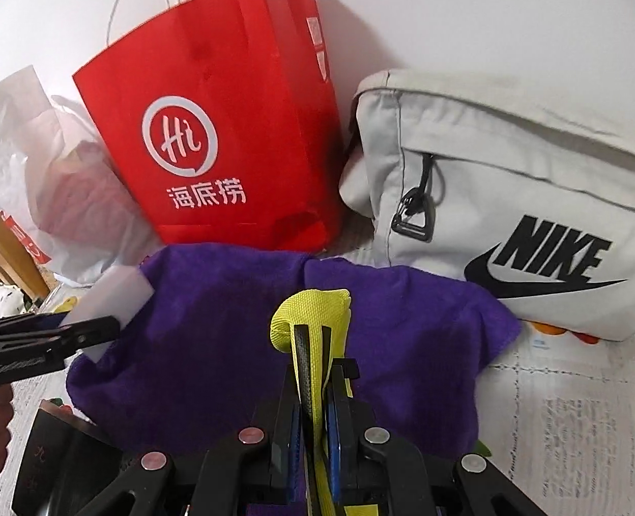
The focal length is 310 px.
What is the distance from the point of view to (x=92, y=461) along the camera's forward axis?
6.25 inches

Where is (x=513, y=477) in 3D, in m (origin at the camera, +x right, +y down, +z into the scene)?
(0.135, 0.142, 0.140)

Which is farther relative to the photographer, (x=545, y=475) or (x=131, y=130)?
(x=131, y=130)

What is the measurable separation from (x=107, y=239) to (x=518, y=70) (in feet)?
1.69

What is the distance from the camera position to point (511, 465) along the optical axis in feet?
0.48

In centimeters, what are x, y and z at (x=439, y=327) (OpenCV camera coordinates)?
(9.1, 5.0, 21.6)

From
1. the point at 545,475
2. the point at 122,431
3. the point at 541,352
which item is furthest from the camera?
the point at 541,352

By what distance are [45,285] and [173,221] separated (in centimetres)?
74.8

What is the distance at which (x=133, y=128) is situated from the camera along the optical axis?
25.1 centimetres

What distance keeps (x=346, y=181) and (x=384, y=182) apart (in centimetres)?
4.6

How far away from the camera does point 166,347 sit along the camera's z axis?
0.889 feet

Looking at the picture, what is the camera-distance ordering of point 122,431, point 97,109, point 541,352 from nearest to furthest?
point 122,431 < point 541,352 < point 97,109

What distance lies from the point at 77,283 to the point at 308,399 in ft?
1.49

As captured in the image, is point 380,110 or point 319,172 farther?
point 319,172

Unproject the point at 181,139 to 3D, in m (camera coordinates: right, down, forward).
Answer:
(-0.122, -0.110, 0.252)

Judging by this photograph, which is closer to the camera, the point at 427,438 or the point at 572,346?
the point at 427,438

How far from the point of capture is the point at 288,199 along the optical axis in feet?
0.91

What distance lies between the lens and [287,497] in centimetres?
5.7

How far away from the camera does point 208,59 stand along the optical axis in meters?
0.20

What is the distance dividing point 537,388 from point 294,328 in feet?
0.67

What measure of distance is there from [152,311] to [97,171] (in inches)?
8.10

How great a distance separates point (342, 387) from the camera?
9.7 cm

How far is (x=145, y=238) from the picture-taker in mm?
375
